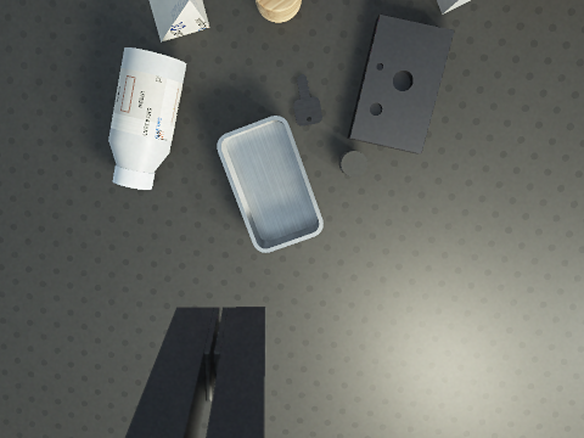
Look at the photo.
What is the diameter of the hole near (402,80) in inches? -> 0.6 in
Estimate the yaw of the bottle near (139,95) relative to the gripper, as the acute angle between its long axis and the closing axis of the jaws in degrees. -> 77 degrees
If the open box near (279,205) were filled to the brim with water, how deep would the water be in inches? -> 1.1 in
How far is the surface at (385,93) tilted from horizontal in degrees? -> 0 degrees
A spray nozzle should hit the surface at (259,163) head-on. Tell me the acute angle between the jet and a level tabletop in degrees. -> 90 degrees
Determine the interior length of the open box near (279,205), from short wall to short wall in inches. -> 3.5 in
